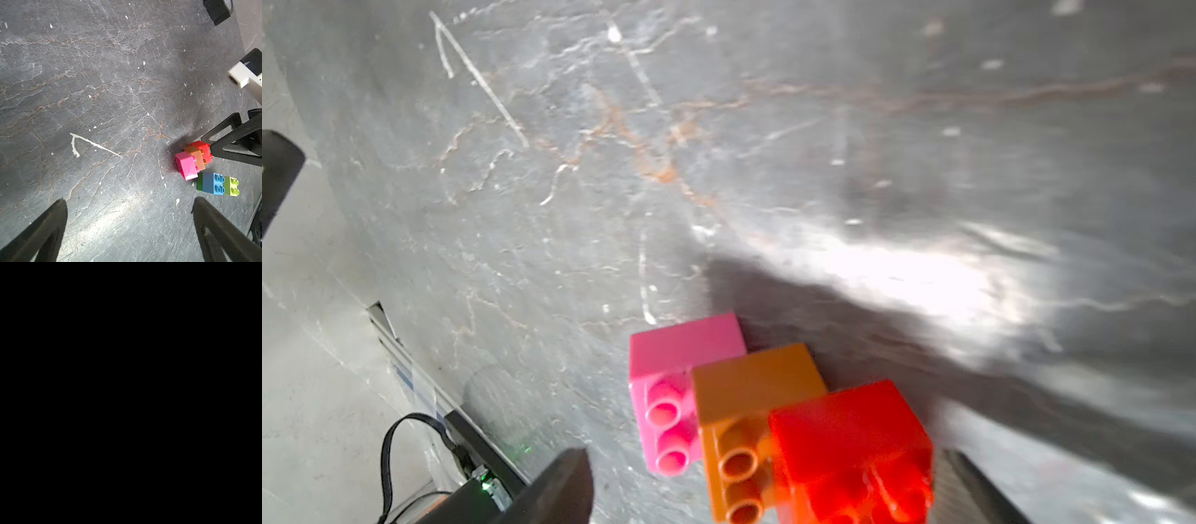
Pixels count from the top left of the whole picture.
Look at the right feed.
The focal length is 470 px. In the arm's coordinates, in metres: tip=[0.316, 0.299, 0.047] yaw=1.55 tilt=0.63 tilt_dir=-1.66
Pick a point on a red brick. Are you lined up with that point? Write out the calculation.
Red brick: at (848, 436)
Going straight down, the gripper lands at: (793, 442)
Error right in the picture ~ 0.010 m
Error up in the picture ~ 0.001 m
Picture right, in the arm's axes = (cos(yaw), sin(yaw)) = (cos(1.55), sin(1.55)) = (0.021, 1.000)
Picture up, in the arm's axes = (-sin(yaw), cos(yaw)) = (-1.000, 0.021)
Move = error right * picture right + error up * picture up = 0.010 * (0.021, 1.000) + 0.001 * (-1.000, 0.021) = (-0.001, 0.010) m
New position = tip + move = (0.316, 0.299) + (-0.001, 0.010) = (0.315, 0.309) m
Distance to move = sqrt((-0.001)**2 + 0.010**2) = 0.010 m
Lined up (within 0.02 m)? 0.010 < 0.02, so yes
